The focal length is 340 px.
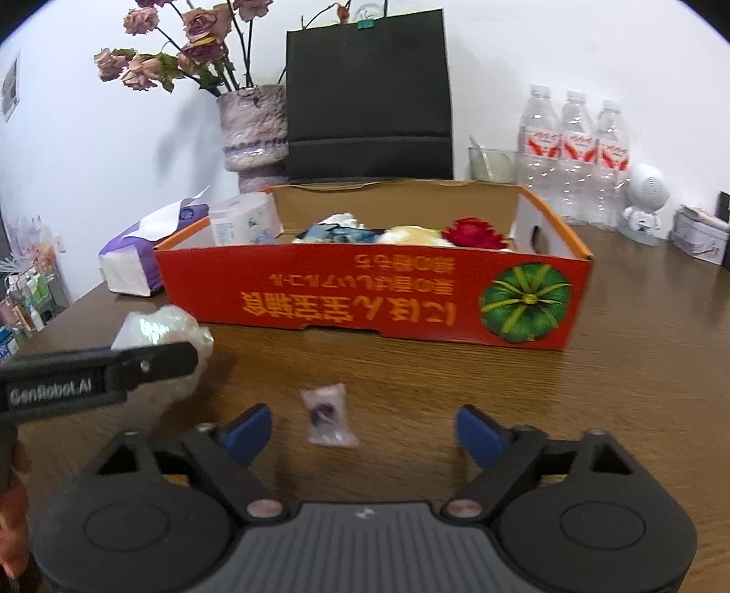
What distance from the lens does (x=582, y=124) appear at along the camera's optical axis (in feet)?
1.222

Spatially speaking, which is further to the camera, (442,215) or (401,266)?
(442,215)

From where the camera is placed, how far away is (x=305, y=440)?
0.548ft

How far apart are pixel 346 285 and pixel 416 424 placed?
0.096 meters

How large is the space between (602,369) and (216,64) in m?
0.633

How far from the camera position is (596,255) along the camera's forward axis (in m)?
0.353

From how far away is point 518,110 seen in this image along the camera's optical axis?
1.410 feet

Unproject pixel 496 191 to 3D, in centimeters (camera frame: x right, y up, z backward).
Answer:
(15.2, 16.1, -35.2)

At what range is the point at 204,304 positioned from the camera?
0.255 meters

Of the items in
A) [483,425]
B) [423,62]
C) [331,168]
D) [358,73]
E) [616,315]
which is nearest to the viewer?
[483,425]

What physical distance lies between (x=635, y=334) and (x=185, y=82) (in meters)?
0.922

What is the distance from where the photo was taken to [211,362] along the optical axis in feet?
0.737

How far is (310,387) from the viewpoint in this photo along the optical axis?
0.201 m

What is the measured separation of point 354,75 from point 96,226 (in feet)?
3.486

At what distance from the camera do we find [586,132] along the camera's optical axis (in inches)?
14.69

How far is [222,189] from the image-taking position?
0.675 metres

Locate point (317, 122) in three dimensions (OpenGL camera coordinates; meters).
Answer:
(-0.073, 0.310, -0.439)

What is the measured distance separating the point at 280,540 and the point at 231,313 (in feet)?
0.762

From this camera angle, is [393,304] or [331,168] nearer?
[393,304]

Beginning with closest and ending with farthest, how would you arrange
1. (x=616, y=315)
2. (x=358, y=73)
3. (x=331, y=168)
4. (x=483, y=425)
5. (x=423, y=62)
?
(x=483, y=425) → (x=616, y=315) → (x=423, y=62) → (x=358, y=73) → (x=331, y=168)

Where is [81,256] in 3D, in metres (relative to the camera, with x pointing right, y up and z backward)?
(-1.170, 0.301, -1.007)

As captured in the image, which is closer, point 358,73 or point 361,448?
point 361,448

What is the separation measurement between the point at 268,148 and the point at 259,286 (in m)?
0.383
